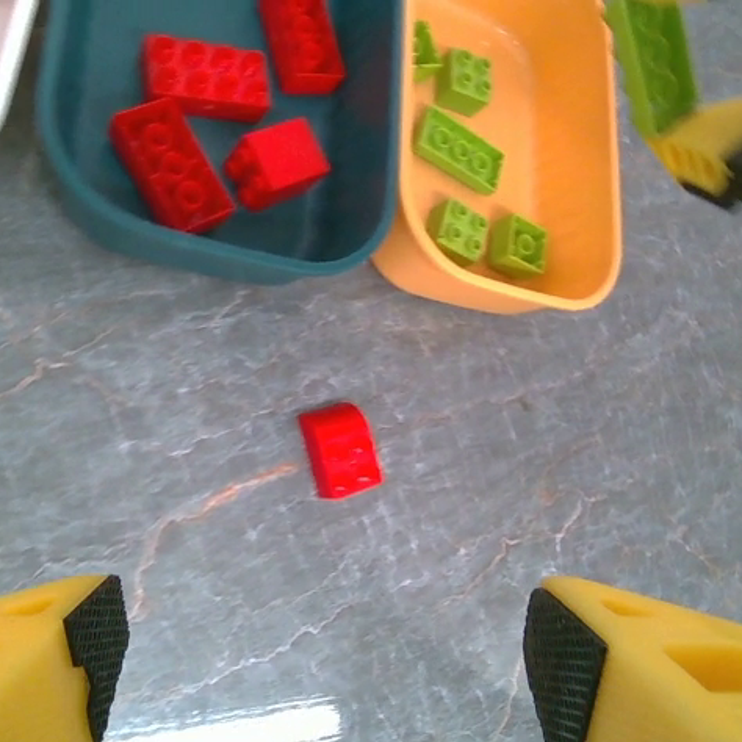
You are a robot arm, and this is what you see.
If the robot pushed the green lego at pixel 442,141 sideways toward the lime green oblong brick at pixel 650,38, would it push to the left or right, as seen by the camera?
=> right
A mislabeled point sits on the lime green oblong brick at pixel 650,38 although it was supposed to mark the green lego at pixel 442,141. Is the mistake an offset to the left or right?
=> right
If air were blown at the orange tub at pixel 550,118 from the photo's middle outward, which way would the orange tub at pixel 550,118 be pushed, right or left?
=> right
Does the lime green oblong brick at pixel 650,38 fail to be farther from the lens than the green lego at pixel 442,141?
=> yes
